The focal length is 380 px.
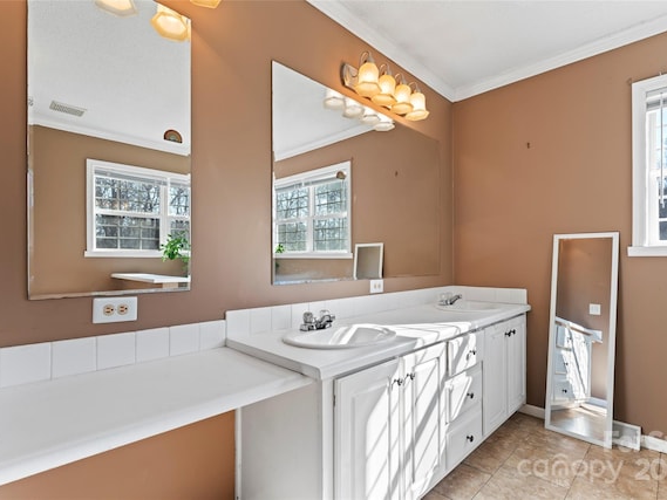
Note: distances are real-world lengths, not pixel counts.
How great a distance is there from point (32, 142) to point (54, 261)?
38cm

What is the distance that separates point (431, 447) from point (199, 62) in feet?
6.45

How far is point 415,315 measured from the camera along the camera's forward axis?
89.6 inches

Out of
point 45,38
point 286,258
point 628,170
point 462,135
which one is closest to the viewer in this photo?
point 45,38

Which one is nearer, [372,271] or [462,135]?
[372,271]

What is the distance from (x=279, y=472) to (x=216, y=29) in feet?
5.94

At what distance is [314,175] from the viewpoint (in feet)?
6.68

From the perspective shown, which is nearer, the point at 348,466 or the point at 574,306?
the point at 348,466

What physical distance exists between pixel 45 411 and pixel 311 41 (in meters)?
1.97

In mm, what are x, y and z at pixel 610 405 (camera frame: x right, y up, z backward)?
(1729, -973, -2270)

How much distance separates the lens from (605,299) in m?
2.36

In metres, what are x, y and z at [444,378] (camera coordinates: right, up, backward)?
(0.54, -0.62, -1.78)

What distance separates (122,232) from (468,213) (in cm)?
255

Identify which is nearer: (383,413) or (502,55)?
(383,413)

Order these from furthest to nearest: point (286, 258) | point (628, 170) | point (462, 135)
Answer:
point (462, 135) → point (628, 170) → point (286, 258)

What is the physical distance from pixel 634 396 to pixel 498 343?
0.93 metres

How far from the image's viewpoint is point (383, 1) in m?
2.11

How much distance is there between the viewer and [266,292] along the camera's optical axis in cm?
181

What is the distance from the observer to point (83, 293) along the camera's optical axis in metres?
1.30

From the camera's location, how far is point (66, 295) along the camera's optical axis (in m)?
1.26

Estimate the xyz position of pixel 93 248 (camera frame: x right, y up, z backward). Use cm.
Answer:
(-82, 0, -133)

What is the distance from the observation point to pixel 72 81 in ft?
4.25

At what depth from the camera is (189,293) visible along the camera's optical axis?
1.55 metres
